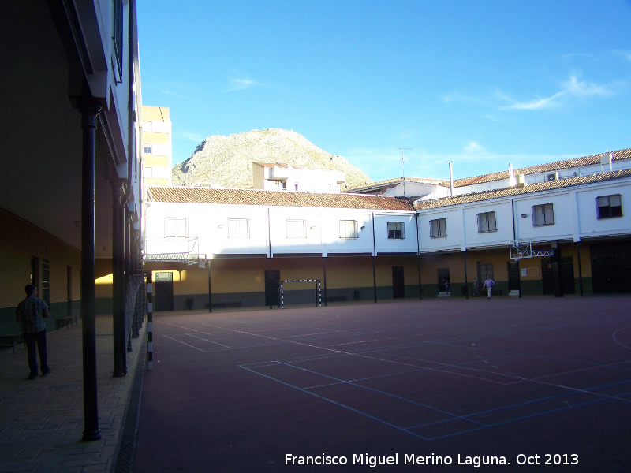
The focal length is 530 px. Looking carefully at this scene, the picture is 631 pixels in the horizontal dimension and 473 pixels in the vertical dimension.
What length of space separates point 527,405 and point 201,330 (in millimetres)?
13541

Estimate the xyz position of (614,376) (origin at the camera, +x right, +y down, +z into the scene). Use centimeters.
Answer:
(438, 206, 784)

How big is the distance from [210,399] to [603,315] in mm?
14731

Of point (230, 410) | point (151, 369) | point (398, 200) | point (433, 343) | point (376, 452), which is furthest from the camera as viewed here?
point (398, 200)

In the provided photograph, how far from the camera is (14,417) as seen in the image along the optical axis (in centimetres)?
672

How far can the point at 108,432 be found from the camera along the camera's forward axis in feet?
19.4

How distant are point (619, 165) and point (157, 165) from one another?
4212 cm

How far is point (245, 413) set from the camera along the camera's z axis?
21.6 ft

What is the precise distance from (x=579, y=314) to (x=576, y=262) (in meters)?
15.7

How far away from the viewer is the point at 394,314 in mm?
22531

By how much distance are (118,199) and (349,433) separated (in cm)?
600

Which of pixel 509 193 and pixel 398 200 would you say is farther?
pixel 398 200

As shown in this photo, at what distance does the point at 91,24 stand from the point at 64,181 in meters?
6.43

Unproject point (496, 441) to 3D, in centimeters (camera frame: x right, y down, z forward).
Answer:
(174, 197, 513)

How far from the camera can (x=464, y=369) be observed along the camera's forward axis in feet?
29.1

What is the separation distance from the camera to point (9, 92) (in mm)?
5703

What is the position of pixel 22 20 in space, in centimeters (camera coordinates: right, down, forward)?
(-229, -169, 418)

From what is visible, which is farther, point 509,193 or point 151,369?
point 509,193

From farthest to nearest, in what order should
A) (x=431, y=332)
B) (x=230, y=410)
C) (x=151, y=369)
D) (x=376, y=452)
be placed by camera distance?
(x=431, y=332), (x=151, y=369), (x=230, y=410), (x=376, y=452)

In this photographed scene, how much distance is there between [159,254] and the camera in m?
27.0

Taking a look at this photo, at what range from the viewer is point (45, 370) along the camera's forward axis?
9.69 m

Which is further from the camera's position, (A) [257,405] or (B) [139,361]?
(B) [139,361]

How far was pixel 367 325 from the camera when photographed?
58.2 ft
